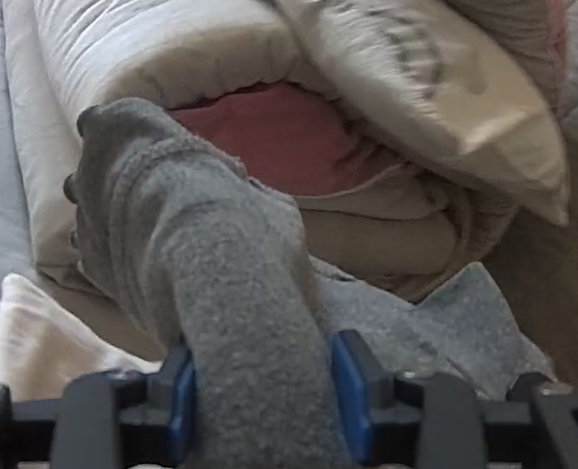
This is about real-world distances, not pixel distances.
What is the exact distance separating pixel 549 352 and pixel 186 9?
1.829 ft

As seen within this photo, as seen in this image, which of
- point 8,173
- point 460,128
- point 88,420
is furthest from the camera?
point 8,173

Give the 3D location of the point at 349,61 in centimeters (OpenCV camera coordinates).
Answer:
(4.2, -11.8, 42.3)

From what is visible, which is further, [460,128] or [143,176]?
[460,128]

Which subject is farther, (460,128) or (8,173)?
(8,173)

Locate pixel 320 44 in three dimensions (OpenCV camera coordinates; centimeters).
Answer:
(2.4, -13.7, 44.7)

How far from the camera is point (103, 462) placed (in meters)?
0.075

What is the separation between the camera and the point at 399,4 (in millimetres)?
464

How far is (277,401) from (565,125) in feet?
2.597

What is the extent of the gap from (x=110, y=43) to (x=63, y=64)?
66 millimetres

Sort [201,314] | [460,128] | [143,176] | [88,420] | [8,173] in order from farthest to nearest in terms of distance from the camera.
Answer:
[8,173]
[460,128]
[143,176]
[201,314]
[88,420]

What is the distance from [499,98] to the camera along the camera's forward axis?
0.475 metres

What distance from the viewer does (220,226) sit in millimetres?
161

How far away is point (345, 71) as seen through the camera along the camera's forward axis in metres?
0.430

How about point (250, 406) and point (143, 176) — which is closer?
point (250, 406)

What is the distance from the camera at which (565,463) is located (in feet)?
0.242

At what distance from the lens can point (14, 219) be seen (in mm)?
507

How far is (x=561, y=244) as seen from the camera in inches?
29.34

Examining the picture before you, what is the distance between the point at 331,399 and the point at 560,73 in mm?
697

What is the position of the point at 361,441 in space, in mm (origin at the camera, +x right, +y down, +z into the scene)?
(12, 35, 103)

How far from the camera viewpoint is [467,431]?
0.085 m

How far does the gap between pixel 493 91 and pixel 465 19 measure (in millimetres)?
119

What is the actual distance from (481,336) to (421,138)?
239 mm
